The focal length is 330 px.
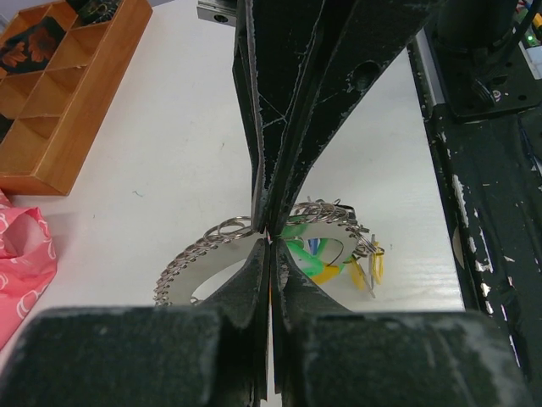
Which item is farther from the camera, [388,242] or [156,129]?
[156,129]

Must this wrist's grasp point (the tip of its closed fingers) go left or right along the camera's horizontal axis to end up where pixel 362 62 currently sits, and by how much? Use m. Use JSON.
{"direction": "right", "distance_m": 0.026}

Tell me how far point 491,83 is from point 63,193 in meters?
0.472

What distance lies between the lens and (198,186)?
0.350 m

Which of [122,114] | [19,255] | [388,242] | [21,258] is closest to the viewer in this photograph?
[388,242]

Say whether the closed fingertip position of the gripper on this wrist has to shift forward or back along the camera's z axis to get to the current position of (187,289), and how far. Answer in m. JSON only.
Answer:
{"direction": "forward", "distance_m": 0.048}

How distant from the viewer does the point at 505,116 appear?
28.3cm

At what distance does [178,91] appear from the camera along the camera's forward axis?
0.430 meters

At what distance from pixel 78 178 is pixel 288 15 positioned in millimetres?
415

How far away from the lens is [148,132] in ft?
1.349

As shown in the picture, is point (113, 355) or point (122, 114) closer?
point (113, 355)

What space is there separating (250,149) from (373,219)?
0.543 feet

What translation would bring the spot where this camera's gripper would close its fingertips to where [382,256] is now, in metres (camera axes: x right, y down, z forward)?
(0.087, 0.023, 0.114)

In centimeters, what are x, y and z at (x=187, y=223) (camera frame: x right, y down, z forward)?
(-8.9, 2.1, 33.2)

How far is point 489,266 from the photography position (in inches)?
9.34

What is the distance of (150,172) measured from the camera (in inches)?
14.94

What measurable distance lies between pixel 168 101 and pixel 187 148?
9.3 centimetres

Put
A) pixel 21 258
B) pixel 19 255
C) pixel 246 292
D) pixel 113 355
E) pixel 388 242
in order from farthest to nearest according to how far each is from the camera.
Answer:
1. pixel 19 255
2. pixel 21 258
3. pixel 388 242
4. pixel 246 292
5. pixel 113 355

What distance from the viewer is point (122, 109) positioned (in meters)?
0.448

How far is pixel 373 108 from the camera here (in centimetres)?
33.0

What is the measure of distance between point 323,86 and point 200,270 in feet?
0.424

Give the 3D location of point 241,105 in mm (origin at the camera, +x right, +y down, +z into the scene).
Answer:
(-15, -43, 147)

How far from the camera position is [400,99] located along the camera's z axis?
1.070ft

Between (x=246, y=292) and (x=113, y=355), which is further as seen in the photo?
(x=246, y=292)

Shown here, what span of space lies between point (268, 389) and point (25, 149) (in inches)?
19.28

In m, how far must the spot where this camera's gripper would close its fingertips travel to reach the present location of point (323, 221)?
0.033

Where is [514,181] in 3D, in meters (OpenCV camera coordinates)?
(0.188, -0.017, 0.257)
